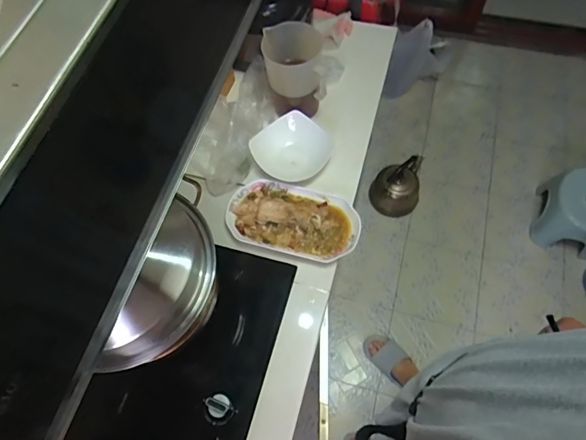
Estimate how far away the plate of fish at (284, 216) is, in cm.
94.4
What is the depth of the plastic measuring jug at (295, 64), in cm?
96.9
